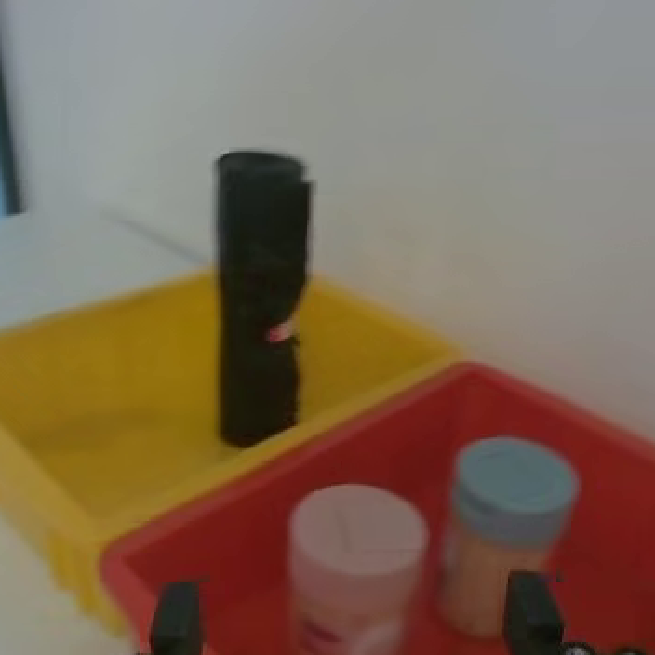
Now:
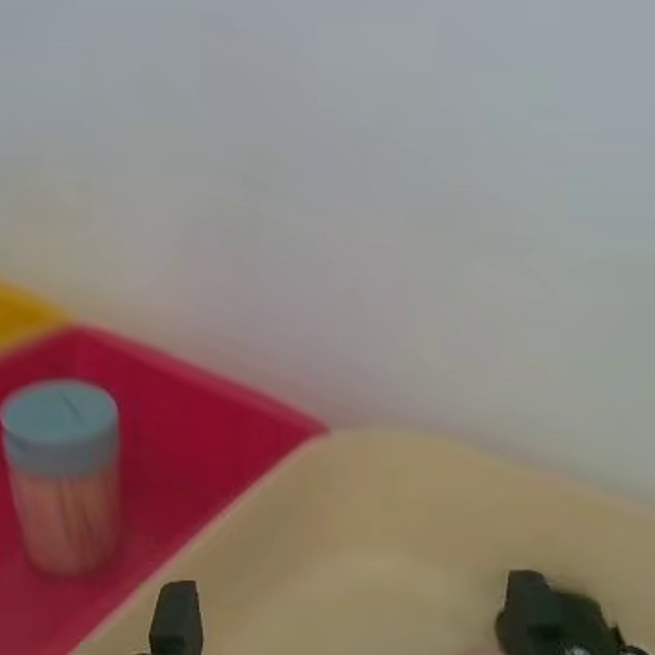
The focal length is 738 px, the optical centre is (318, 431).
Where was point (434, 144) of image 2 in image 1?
out of view
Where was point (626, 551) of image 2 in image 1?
out of view
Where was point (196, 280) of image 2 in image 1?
[591, 320]
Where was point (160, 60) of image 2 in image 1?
[604, 85]
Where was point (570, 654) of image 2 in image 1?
on the gripper
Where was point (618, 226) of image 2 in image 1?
out of view
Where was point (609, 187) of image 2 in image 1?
out of view
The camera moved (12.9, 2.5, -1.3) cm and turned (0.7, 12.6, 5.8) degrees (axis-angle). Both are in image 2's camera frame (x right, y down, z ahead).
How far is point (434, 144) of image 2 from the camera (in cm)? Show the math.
In image 1: out of view, so can't triangulate
Depth by eye ≈ 34.7 cm
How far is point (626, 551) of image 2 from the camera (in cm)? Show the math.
In image 1: out of view, so can't triangulate
Depth by eye ≈ 33.4 cm
